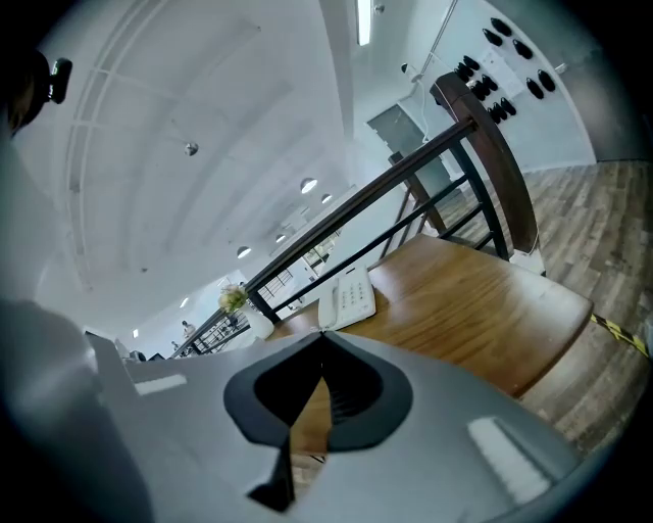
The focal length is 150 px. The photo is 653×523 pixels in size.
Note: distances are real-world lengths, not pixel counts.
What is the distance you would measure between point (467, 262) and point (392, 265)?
1.107 ft

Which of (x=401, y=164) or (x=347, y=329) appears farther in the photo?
(x=401, y=164)

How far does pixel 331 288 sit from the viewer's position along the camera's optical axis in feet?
2.016

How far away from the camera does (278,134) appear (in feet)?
10.510

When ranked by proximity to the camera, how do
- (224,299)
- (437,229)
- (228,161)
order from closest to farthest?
(224,299)
(437,229)
(228,161)

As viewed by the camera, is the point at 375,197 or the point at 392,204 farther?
the point at 392,204

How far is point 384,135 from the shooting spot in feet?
10.034

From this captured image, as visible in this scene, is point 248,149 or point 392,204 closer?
point 392,204

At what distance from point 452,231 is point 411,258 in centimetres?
51.8

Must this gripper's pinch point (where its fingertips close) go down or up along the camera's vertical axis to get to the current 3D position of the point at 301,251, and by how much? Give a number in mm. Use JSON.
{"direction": "up", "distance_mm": 94}

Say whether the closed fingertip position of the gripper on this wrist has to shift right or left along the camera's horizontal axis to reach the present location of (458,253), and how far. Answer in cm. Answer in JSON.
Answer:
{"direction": "right", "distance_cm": 41.4}

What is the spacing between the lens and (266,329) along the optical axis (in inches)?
30.67

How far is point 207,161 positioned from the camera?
2.747 m

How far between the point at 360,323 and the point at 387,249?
7.401ft

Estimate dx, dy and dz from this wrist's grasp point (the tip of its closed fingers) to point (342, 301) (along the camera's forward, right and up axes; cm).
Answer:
(40.4, 6.7, -9.4)

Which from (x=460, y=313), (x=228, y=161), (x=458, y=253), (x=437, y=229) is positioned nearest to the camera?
(x=460, y=313)

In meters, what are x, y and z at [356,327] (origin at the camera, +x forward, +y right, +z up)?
(0.435, 0.096, -0.207)

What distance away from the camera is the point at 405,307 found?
1.232ft

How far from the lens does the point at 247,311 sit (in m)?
0.783

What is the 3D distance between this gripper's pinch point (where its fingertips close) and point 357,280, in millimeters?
450

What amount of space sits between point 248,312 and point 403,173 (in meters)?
1.149

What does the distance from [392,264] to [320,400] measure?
0.582 meters

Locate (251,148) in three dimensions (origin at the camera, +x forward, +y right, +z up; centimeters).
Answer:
(317.4, -183.0, 275.4)

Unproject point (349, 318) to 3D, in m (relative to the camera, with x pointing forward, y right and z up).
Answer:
(0.434, 0.073, -0.176)

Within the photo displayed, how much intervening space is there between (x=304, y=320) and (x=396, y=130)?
456.8 cm

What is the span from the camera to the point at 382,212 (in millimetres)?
2422

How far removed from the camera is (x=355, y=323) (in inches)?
17.83
